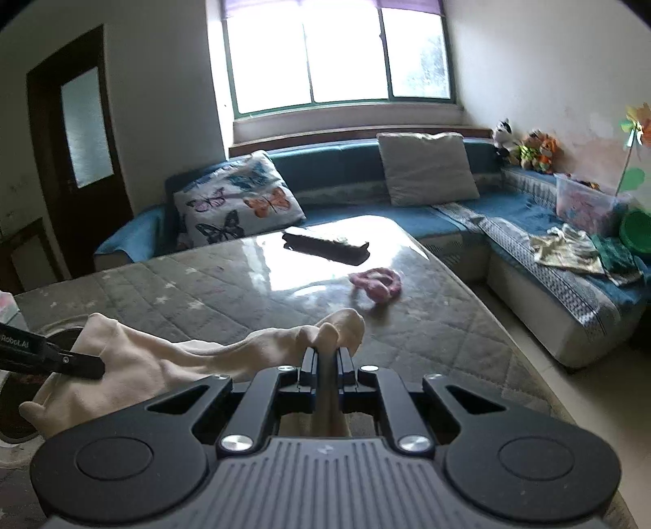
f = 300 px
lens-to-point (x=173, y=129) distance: 1.63 metres.
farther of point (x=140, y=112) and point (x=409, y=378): Point (x=140, y=112).
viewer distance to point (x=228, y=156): 1.90 metres.
